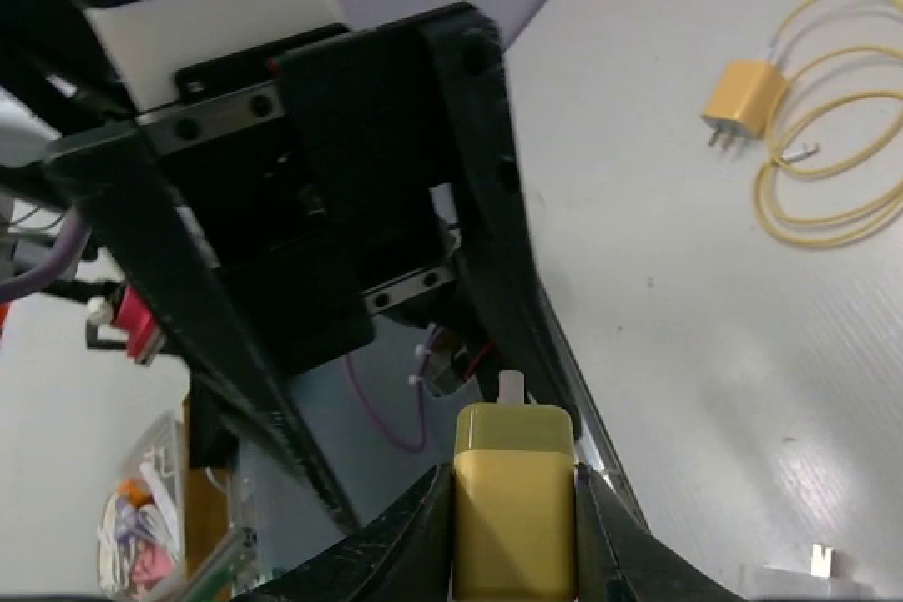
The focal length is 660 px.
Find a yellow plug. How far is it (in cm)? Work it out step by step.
Location: (750, 87)
Endpoints: (715, 91), (767, 117)
Size in the image = sqrt((767 - 715)^2 + (117 - 91)^2) = 58 px
Actual size: about 4.1 cm
Depth = focal length * actual size / size in the image = 660 * 4.1 / 58 = 46.7 cm
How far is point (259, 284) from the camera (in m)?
0.204
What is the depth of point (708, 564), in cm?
40.2
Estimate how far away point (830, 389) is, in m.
0.376
